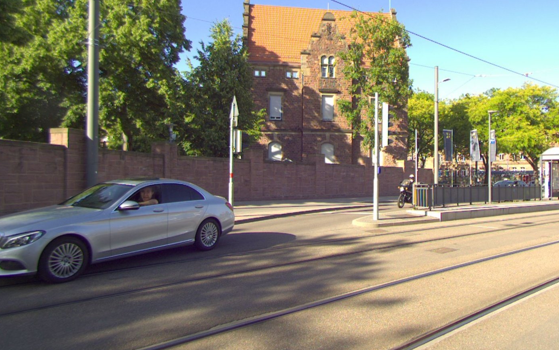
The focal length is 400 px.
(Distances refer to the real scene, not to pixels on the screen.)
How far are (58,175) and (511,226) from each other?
46.4 ft

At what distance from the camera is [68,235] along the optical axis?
6.25m

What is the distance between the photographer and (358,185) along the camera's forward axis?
27.0 meters

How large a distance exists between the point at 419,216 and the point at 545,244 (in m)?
4.85

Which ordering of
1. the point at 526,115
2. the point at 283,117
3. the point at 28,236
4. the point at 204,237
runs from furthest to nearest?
the point at 526,115 → the point at 283,117 → the point at 204,237 → the point at 28,236

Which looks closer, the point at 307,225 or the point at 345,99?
the point at 307,225

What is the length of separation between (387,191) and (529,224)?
17281 millimetres

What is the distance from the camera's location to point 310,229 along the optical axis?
35.2ft

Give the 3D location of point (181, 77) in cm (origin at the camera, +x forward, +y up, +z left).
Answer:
(2239, 518, 540)

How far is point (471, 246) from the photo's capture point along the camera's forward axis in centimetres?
812

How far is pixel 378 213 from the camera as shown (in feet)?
43.2

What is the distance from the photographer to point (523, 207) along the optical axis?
17.3m

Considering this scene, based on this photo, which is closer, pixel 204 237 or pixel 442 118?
pixel 204 237

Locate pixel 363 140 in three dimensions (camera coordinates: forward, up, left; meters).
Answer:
(37.63, 3.17, -8.14)

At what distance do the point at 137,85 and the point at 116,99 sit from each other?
405 cm

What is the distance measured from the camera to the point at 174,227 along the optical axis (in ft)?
25.0

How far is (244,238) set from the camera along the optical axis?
30.9 feet

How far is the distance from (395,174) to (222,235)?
23.7 metres

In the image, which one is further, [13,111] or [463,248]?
[13,111]

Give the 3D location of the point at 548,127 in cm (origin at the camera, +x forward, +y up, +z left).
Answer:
(4254, 518, -3064)

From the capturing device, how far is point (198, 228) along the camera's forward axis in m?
8.16

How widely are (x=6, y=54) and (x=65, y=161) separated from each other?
859 inches

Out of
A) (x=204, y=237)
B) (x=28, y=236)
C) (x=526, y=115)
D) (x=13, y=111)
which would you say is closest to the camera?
(x=28, y=236)
